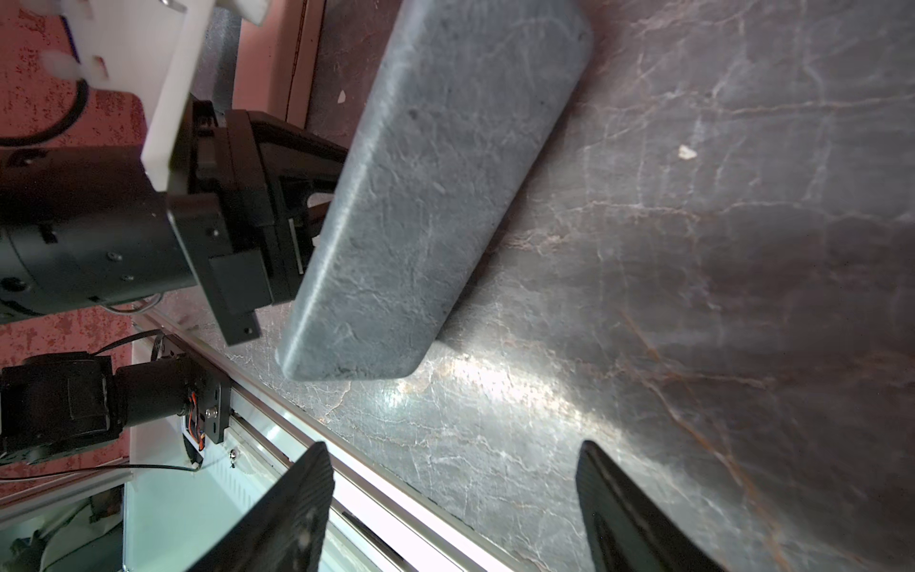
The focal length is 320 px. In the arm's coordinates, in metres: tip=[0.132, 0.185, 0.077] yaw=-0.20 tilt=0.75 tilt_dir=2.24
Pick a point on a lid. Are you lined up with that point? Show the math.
Lid: at (436, 197)
Where the gripper would land, going straight down: (541, 393)
Offset right in the image: about -0.023 m
Offset up in the image: about 0.080 m
Image right, in the arm's axes = (cos(yaw), sin(yaw)) = (cos(-0.20), sin(-0.20)) = (0.980, -0.199)
Image up, in the arm's axes = (-sin(yaw), cos(yaw)) = (0.199, 0.980)
Move = offset right * image right + offset up * image up = -0.023 * (0.980, -0.199) + 0.080 * (0.199, 0.980) = (-0.007, 0.083) m
New position = tip + move = (0.132, 0.185) + (-0.007, 0.083) = (0.125, 0.268) m
Distance to move = sqrt((-0.007)^2 + 0.083^2) = 0.083 m
Lined up (within 0.02 m)? 0.083 >= 0.02, so no
